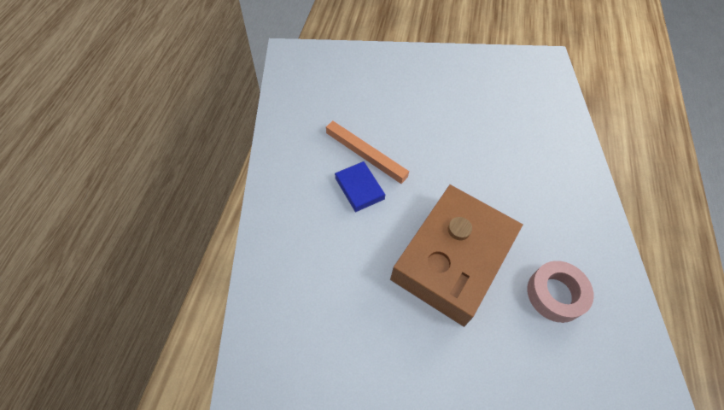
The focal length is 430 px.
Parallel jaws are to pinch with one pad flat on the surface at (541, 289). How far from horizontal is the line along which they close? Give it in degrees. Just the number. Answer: 90
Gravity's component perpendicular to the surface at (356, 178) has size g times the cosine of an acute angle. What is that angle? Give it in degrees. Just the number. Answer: 0
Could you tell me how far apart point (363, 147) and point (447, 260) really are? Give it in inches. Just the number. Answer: 7
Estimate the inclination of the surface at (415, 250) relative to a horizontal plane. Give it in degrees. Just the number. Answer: 0
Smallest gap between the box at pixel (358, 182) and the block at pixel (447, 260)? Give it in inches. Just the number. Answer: 2
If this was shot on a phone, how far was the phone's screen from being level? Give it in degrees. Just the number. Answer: 30
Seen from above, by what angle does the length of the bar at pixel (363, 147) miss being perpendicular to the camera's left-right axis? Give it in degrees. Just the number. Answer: 54
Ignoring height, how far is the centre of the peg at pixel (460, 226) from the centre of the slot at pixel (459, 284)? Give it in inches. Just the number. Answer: 2
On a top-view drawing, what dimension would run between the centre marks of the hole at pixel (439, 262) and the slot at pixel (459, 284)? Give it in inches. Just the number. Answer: 1
